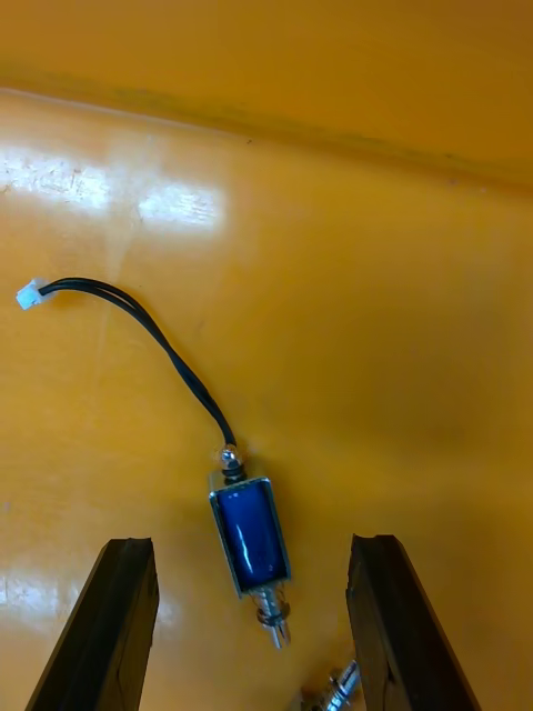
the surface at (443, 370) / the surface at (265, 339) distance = 2.0 inches
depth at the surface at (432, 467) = 4.9 inches
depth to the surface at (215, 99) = 4.2 inches
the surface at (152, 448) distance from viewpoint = 4.8 inches
